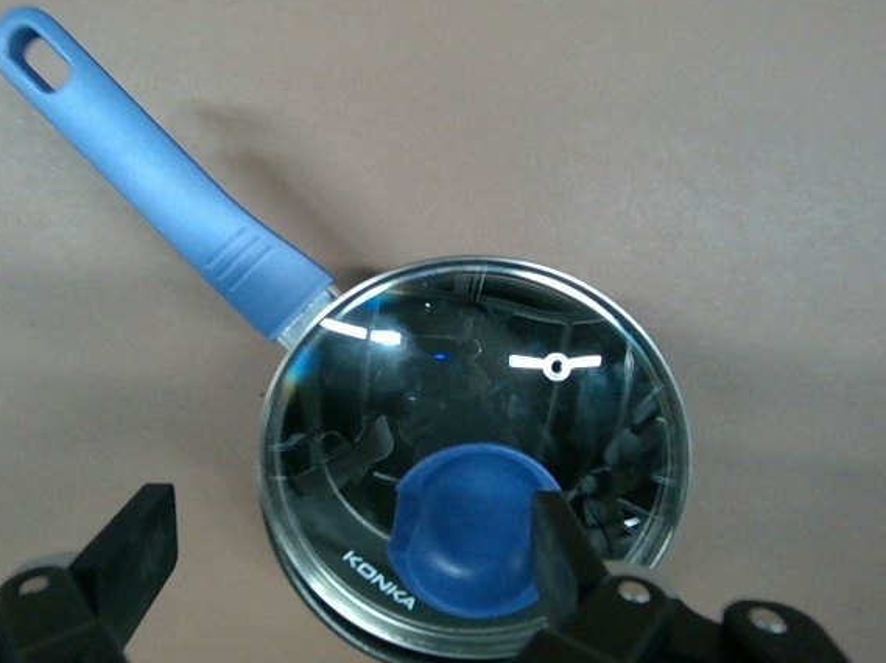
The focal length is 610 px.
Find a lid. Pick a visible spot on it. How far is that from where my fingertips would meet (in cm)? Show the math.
Where the fingertips would meet: at (354, 524), depth ≈ 16.4 cm
Lid: at (458, 386), depth ≈ 23.2 cm
Ahead = object depth − fingertip depth = 23.2 − 16.4 = 6.8 cm
Right of the fingertips ≈ 3.6 cm
Down from the fingertips ≈ -2.7 cm
Straight-line distance = √(ahead² + right² + down²) = √(6.8² + 3.6² + (-2.7)²) = 8.2 cm
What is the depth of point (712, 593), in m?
0.328
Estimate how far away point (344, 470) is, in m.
0.248
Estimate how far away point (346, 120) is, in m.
0.323
